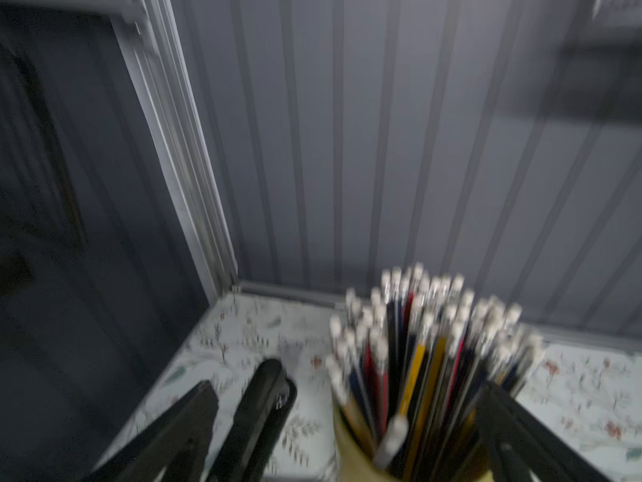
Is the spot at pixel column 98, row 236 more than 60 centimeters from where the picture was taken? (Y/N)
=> N
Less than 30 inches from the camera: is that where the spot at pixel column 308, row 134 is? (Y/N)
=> Y
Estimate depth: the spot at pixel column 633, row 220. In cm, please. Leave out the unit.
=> 29.0
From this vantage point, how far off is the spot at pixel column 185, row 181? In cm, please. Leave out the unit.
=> 37.4
